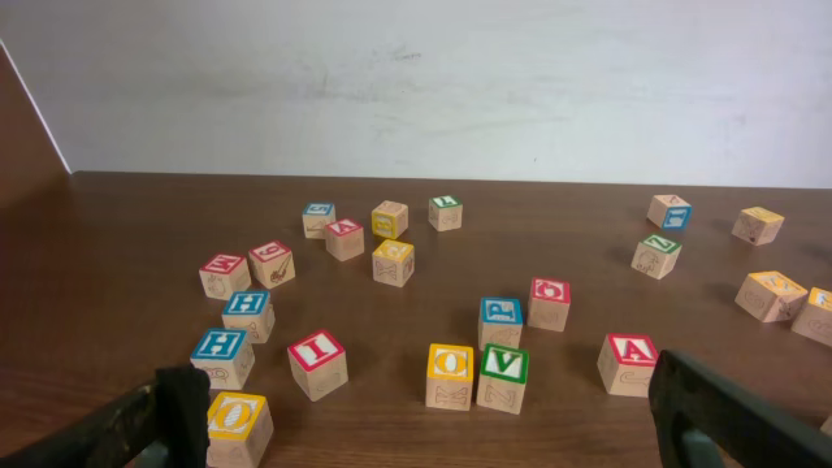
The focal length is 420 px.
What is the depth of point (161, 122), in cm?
59.8
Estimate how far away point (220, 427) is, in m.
0.237
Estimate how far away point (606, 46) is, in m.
0.522
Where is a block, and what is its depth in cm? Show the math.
Pixel: (316, 352)
Edges: (304, 339), (334, 389)
Apparent size = √((334 − 304)² + (389 − 339)²) = 58 px
Actual size ≈ 4.1 cm
Distance = focal length × actual size ÷ apparent size = 420 × 4.1 ÷ 58 = 29.7 cm
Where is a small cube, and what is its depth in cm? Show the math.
Pixel: (628, 358)
Edges: (624, 395), (629, 334)
Apparent size = √((629 − 624)² + (395 − 334)²) = 61 px
Actual size ≈ 4.2 cm
Distance = focal length × actual size ÷ apparent size = 420 × 4.2 ÷ 61 = 28.9 cm
